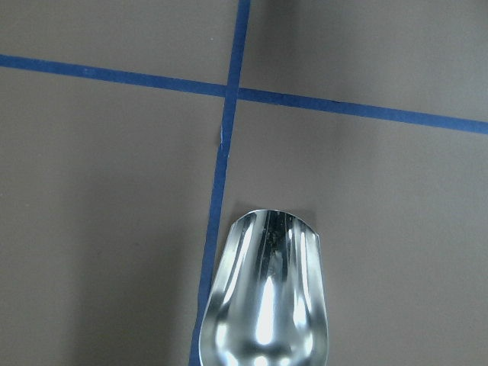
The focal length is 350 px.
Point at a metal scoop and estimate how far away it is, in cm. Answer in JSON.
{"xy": [264, 319], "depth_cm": 28.2}
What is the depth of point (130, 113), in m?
0.30
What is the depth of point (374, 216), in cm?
30.6
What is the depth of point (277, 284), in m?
0.28
